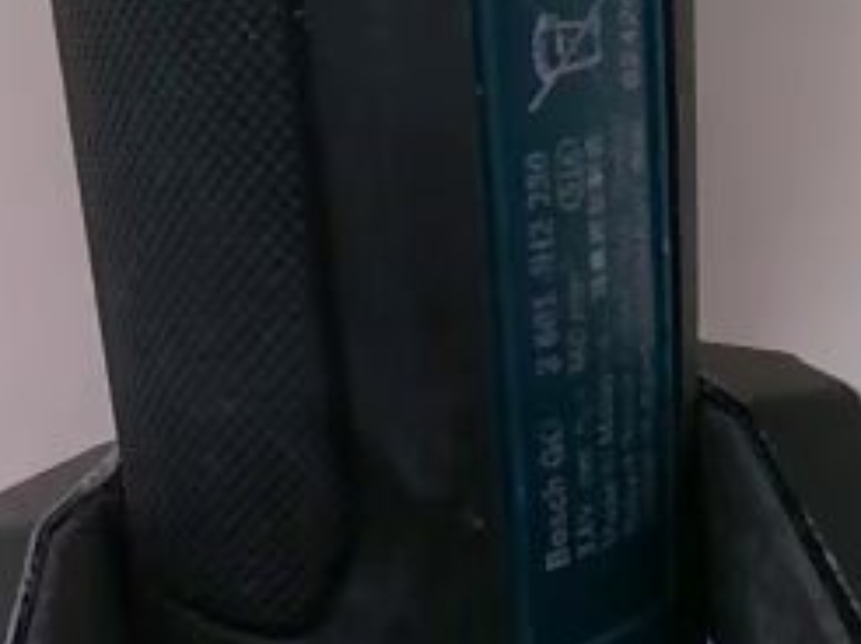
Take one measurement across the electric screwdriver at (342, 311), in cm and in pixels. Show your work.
True size ≈ 3.3 cm
Edges: (102, 320), (689, 300)
Apparent size = √((689 - 102)² + (320 - 300)²) = 587 px
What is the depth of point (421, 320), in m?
0.068
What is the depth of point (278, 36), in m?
0.066
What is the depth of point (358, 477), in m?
0.071
